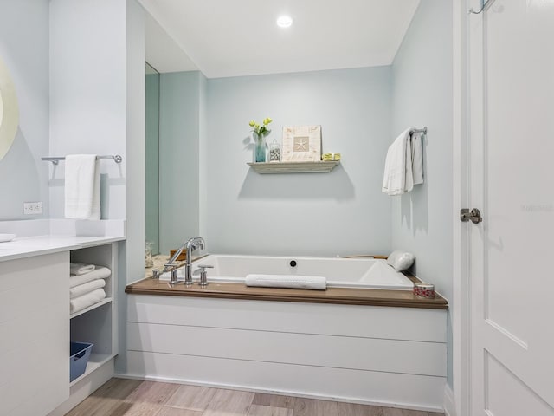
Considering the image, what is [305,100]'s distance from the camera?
2957 mm

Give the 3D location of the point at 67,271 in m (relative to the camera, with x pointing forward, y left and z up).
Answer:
(1.50, 1.05, -0.32)

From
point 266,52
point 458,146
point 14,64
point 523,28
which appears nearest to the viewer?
point 523,28

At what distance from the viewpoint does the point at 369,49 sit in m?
2.69

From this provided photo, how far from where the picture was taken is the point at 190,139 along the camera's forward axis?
118 inches

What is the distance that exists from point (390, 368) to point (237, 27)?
2.57 meters

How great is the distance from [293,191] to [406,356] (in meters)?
1.74

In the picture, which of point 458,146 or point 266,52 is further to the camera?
point 266,52

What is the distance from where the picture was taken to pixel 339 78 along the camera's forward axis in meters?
2.91

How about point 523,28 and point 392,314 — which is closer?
point 523,28

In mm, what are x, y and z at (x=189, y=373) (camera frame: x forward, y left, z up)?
(1850, 541, -1021)

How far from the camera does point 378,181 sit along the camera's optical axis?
2.86m

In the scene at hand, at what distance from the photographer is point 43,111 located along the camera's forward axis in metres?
1.97

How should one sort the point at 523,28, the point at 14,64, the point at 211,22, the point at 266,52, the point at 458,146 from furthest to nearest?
the point at 266,52 → the point at 211,22 → the point at 14,64 → the point at 458,146 → the point at 523,28

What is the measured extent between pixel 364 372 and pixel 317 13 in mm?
2381

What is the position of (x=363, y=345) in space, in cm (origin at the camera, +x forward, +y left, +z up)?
(167, -48, -76)

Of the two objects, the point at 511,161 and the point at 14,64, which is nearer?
the point at 511,161

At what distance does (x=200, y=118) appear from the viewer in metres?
2.99

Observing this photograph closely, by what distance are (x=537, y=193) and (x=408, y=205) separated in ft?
4.31

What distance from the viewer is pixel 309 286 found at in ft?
5.95

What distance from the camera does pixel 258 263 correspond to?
2.81 metres

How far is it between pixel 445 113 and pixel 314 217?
156cm

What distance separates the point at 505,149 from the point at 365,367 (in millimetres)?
1285
